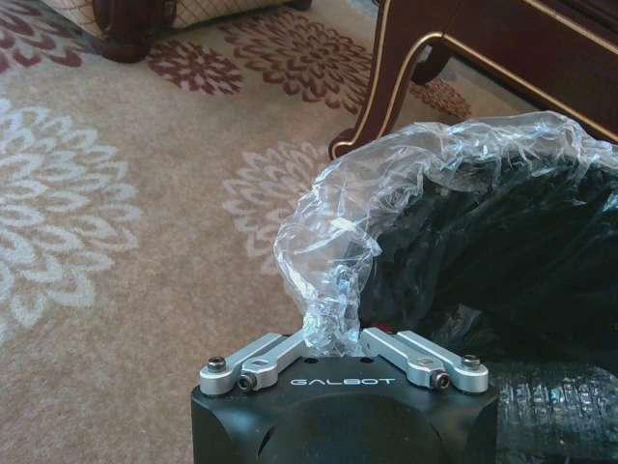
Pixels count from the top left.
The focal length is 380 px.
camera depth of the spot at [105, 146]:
623 millimeters
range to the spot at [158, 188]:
609 millimeters
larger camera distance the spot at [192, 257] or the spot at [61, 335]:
the spot at [192, 257]
